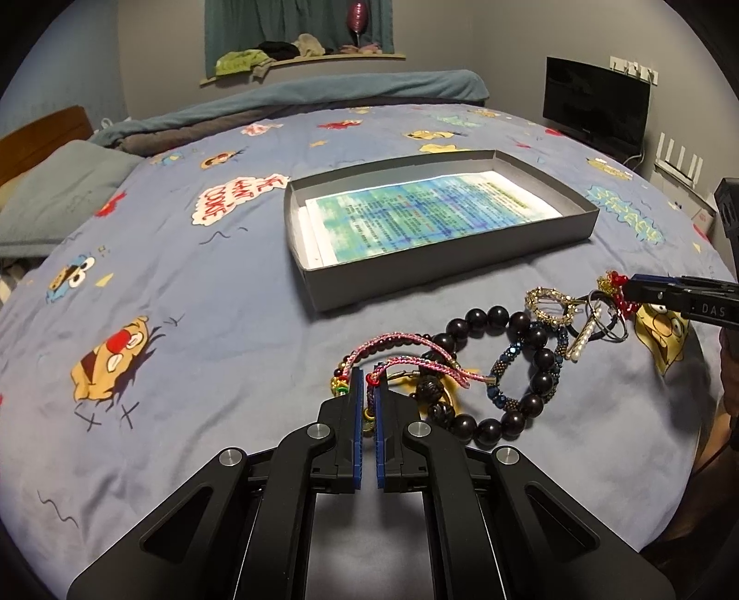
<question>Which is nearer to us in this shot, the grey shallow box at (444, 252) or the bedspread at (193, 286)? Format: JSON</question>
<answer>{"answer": "grey shallow box"}</answer>
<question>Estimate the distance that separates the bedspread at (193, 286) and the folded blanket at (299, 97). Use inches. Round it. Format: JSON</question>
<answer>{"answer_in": 41}</answer>
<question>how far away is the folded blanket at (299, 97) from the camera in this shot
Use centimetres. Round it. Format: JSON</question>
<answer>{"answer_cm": 89}</answer>
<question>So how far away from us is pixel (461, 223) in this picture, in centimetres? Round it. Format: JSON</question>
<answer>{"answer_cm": 26}</answer>
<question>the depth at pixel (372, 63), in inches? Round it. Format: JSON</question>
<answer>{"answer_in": 65}</answer>
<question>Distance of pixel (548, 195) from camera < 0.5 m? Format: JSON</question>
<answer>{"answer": true}</answer>
